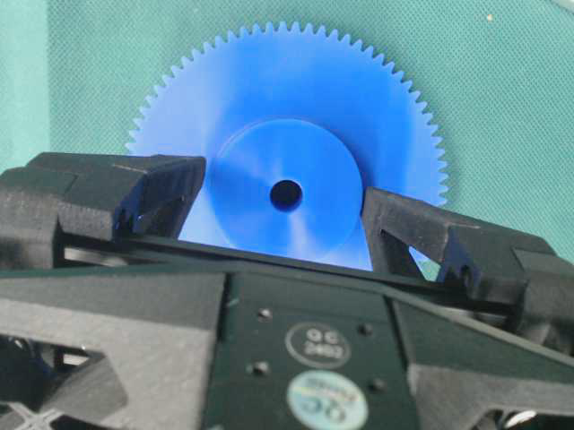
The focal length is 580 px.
Can you estimate how far the spot at pixel (497, 129) is from the raised hub located at (284, 193)? Answer in a sentence. -> The real-world distance between the raised hub located at (284, 193) and the spot at pixel (497, 129) is approximately 85 mm.
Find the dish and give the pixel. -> The camera can't see the dish from here.
